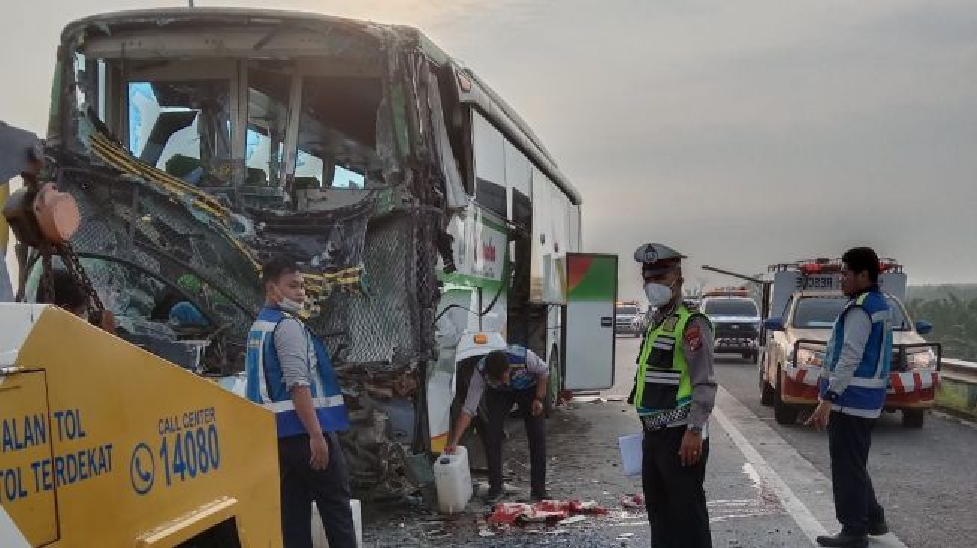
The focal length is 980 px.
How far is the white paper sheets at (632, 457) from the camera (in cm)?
560.9
